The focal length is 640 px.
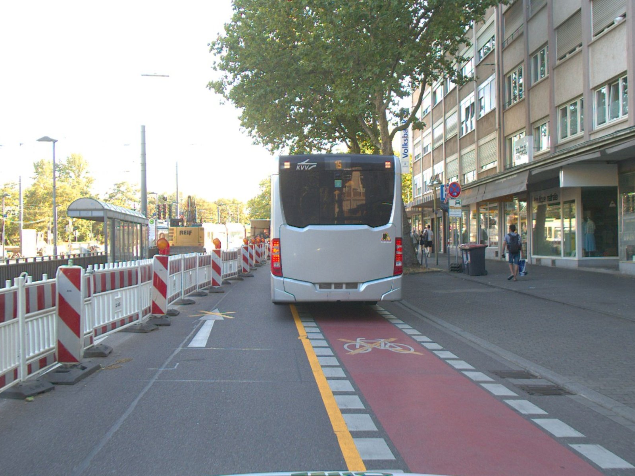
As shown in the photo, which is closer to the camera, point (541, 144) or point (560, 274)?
point (560, 274)

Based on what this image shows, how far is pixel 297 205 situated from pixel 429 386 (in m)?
5.35

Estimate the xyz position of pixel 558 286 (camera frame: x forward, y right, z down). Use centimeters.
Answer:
(1711, 639, 123)

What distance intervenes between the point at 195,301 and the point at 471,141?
25466mm

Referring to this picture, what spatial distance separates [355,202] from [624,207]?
596 inches

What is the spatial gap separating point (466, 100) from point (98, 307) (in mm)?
32370

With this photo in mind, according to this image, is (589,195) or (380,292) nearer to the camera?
(380,292)

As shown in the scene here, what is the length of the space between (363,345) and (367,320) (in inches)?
114

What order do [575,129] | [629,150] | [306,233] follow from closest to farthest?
[306,233], [629,150], [575,129]

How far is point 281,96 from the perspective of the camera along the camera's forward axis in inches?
982

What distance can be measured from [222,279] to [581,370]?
1231 cm

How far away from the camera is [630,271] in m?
19.6

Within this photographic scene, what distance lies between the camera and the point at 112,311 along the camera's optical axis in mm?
9194

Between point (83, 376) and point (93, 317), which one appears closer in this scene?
point (83, 376)

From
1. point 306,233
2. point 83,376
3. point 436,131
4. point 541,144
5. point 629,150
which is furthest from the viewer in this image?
point 436,131

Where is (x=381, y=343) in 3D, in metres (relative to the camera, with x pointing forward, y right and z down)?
(9.57, 0.95, 1.50)

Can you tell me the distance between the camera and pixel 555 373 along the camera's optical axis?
7.48 m

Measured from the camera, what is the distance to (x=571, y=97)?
2290cm

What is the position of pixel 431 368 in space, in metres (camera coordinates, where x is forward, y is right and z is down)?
(7.81, 1.39, 1.51)

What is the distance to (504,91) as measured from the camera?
1216 inches

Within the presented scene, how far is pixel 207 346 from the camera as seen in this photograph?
9.23m

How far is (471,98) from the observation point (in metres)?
36.8

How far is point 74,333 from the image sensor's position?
705cm
